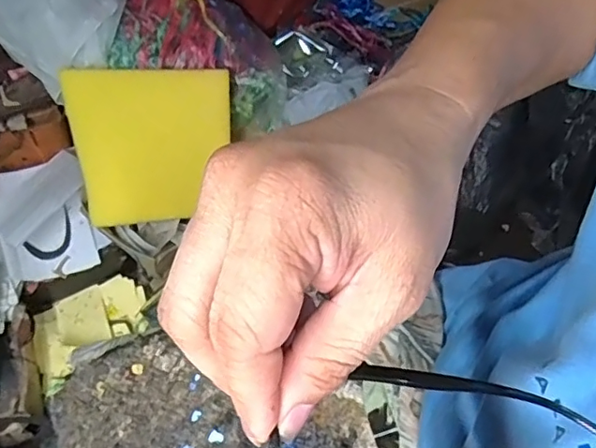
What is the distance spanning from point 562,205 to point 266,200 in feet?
3.029

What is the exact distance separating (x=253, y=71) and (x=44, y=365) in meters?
0.600

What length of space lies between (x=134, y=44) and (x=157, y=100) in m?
0.095

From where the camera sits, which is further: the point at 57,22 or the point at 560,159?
the point at 560,159

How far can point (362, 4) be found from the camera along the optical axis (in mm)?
956

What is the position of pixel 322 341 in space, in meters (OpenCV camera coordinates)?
(0.008, 0.037, 0.175)

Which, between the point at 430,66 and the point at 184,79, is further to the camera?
the point at 184,79

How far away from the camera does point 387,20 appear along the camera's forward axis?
3.217 feet

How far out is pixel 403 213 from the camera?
0.540ft

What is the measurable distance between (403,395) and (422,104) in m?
0.282

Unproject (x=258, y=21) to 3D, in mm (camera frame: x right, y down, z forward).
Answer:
(-67, -340, 934)

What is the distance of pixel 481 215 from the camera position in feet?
3.391

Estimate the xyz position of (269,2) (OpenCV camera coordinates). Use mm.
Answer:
(-46, -359, 901)

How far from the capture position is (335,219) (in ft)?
0.510

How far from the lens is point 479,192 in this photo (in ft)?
3.272

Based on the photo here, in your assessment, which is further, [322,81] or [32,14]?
[322,81]

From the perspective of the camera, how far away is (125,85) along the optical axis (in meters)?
0.784

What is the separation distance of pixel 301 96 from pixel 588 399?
763 mm

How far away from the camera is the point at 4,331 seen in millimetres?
838

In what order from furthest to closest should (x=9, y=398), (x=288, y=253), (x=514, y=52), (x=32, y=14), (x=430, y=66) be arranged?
(x=9, y=398)
(x=32, y=14)
(x=514, y=52)
(x=430, y=66)
(x=288, y=253)

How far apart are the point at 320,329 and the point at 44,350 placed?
0.904 metres

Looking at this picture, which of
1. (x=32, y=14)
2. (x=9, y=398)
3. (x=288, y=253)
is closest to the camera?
(x=288, y=253)

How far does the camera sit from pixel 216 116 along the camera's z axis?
2.786 feet
